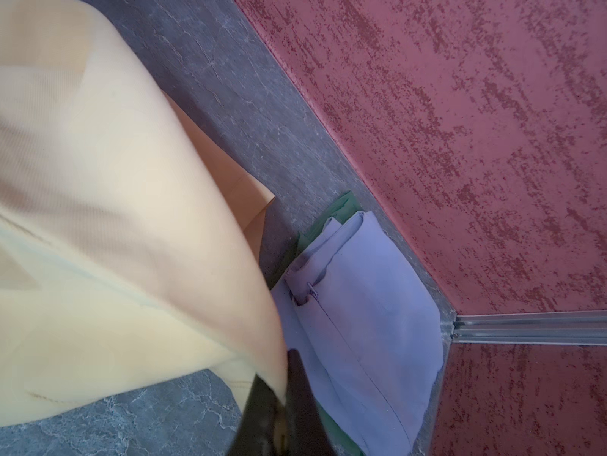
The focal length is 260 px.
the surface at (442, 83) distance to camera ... 35.8 cm
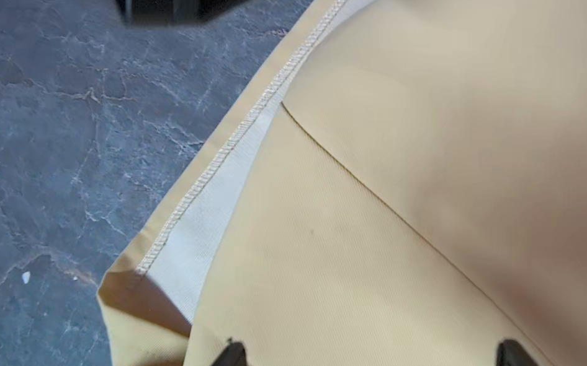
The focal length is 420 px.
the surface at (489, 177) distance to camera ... 14.5 cm
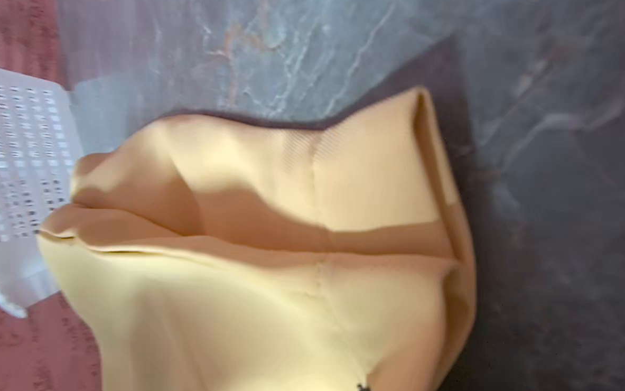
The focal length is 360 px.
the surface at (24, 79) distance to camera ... 48.2 cm
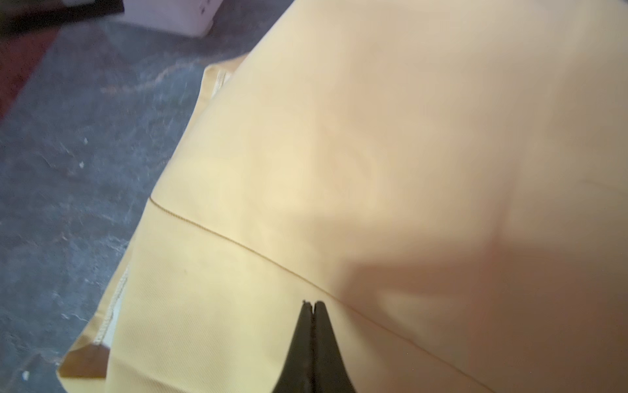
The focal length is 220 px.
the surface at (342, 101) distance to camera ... 11.8 cm
